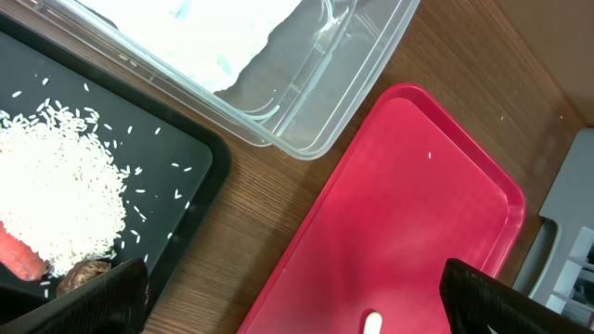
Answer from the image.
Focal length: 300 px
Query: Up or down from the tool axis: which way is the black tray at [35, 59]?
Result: Up.
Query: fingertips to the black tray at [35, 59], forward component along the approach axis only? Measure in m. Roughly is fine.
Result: 0.16 m.
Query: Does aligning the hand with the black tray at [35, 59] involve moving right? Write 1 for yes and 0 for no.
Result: 0
